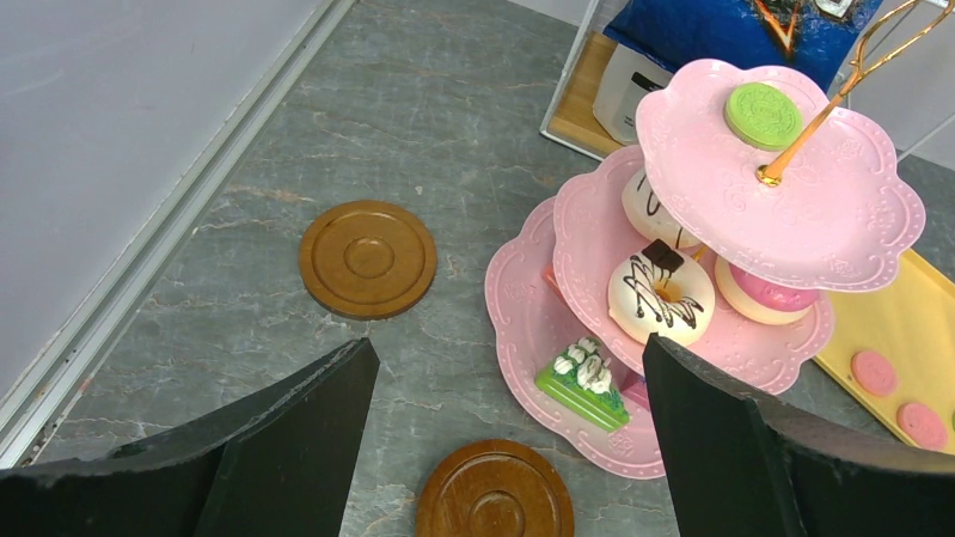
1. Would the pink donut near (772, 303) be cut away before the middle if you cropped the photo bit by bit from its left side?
no
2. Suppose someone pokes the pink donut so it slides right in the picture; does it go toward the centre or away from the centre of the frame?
away from the centre
